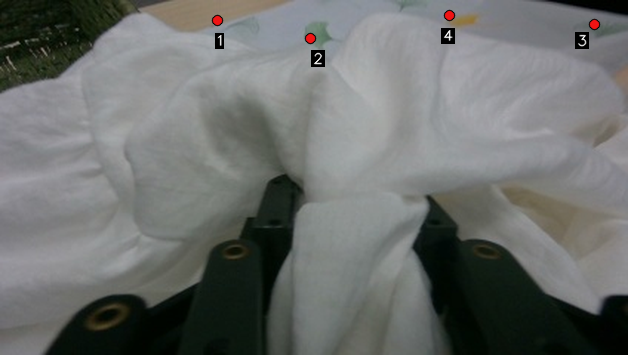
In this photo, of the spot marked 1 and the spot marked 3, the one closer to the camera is the spot marked 1.
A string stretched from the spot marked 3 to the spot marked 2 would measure 42 cm.
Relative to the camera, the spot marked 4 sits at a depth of 42 cm.
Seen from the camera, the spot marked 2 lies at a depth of 35 cm.
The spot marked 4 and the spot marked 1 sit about 30 cm from each other.
